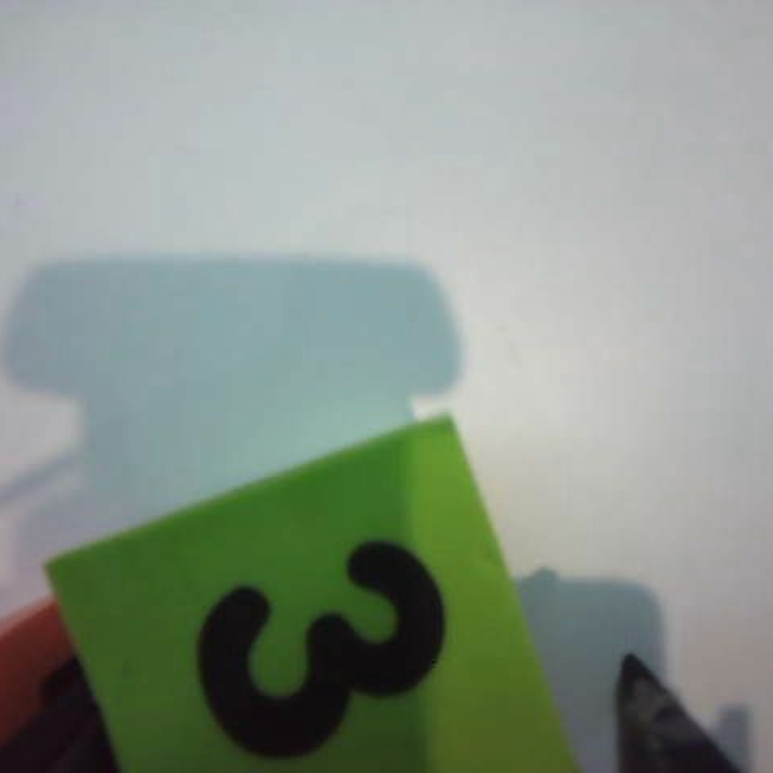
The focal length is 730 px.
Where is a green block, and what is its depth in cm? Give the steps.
Location: (223, 661)
Edge pixels: (109, 733), (512, 591)
Span in pixels = √((512 - 109)² + (733 - 591)²) = 427 px
True span ≈ 4.8 cm
Depth = focal length × true span / span in pixels = 730 × 4.8 / 427 = 8.2 cm
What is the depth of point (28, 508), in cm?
13.5
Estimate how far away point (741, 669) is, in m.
0.142
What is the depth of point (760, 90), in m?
0.140
